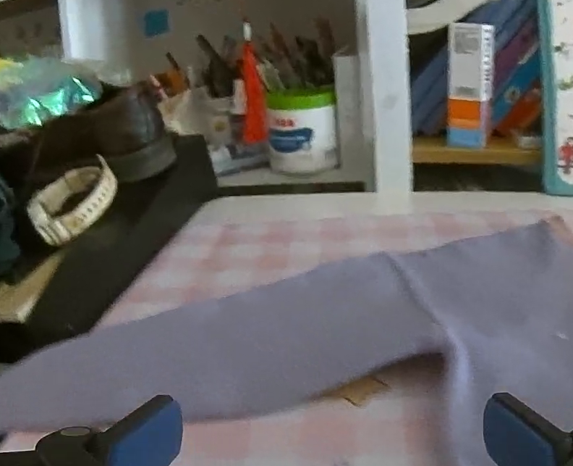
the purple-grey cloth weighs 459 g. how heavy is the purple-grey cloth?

459 g

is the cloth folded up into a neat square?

no, it's spread out loosely with a sleeve-like part stretching to the left.

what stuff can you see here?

a cloth, a checked table covering, a tub with a green rim, pens and tools, a shelf, books and gripper fingers

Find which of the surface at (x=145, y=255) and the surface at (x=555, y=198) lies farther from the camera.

surface at (x=555, y=198)

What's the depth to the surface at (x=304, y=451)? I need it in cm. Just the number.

24.2

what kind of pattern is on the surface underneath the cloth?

it has a pale pink and white checked pattern.

